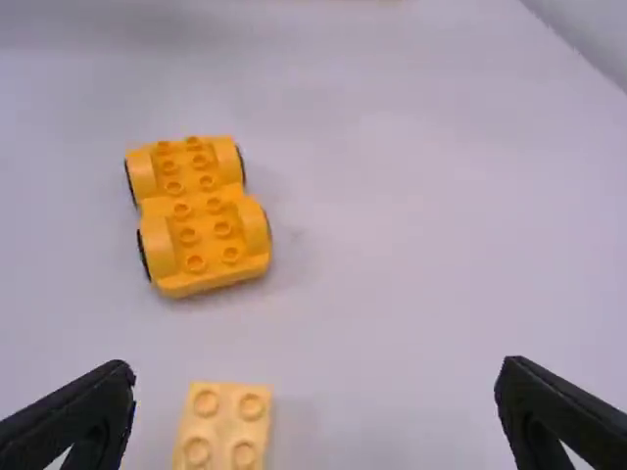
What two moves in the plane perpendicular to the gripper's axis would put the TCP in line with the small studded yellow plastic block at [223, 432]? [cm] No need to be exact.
Left 3 cm, down 5 cm.
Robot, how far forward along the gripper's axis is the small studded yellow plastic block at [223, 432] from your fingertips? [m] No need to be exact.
About 0.02 m.
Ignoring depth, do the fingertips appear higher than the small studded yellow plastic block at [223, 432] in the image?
Yes.
